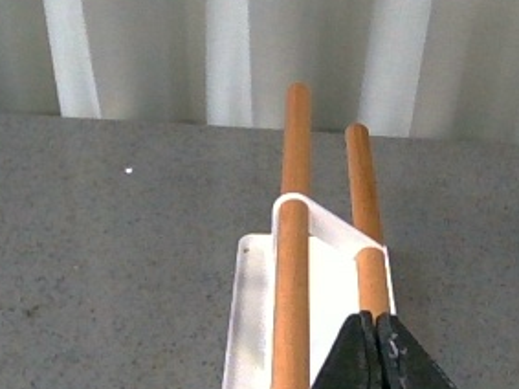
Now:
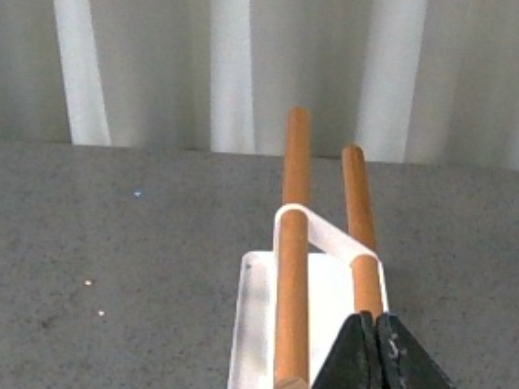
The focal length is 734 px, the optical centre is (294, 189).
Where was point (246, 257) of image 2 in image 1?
[243, 241]
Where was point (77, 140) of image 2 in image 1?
[66, 112]
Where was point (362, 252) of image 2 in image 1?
[366, 244]
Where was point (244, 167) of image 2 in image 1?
[242, 142]
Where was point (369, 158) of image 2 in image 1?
[373, 134]
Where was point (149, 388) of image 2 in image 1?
[139, 383]
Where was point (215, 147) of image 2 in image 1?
[211, 120]
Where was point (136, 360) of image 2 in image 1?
[126, 353]
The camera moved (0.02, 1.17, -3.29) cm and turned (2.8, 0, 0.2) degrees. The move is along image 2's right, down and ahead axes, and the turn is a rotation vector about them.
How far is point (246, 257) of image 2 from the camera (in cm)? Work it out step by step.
Same point in image 1: (243, 241)
Lens distortion: small
With the camera's turn undone = (243, 241) rotated by (-2.8, 0, -0.2) degrees = (243, 277)
Shift in y = 277 - 257 = 20 px
Pixels from centre = 277 - 189 = 88 px
Depth = (focal length × move down - pixels from centre × move ahead) / shift = (734 × 1.17 - 88 × (-3.29)) / 20 = (858.78 - (-289.52)) / 20 = 1148.3 / 20 = 57.4 cm
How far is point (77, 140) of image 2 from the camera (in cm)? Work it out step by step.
Same point in image 1: (66, 112)
Lens distortion: small
With the camera's turn undone = (66, 112) rotated by (-2.8, 0, -0.2) degrees = (67, 149)
Shift in x = 67 - 77 = -10 px
Pixels from centre = 67 - 294 = -227 px
Depth = (focal length × move right - pixels from centre × move ahead) / shift = (734 × 0.02 - (-227) × (-3.29)) / (-10) = (14.68 - 746.83) / (-10) = -732.15 / (-10) = 73.2 cm
